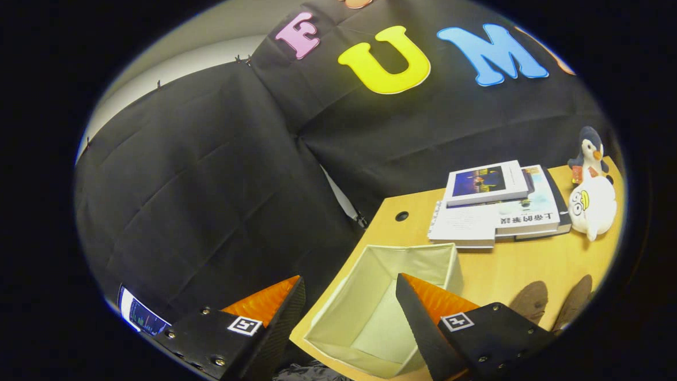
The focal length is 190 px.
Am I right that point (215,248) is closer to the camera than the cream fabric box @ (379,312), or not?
No.
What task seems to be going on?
The gripper seems to be tidying the tabletop, perhaps by putting items into the open bin, though it isn't holding anything yet.
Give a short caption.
A fisheye view from a gripper shows a wooden table with a bin, books and plush toys in front of a black curtain.
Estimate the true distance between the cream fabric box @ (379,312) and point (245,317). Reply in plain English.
Measured in 3D, the distance from the cream fabric box @ (379,312) to point (245,317) is 41 cm.
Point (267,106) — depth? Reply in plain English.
Along the camera's viewing axis, point (267,106) is 84 cm out.
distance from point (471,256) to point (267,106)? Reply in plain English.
Going straight from point (471,256) to point (267,106) covers 108 cm.
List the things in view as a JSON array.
["gripper jaws", "wooden table", "open fabric bin", "stack of books", "penguin plush toy", "white plush toy", "brown rounded objects", "black curtain", "colorful letters", "lit screen"]
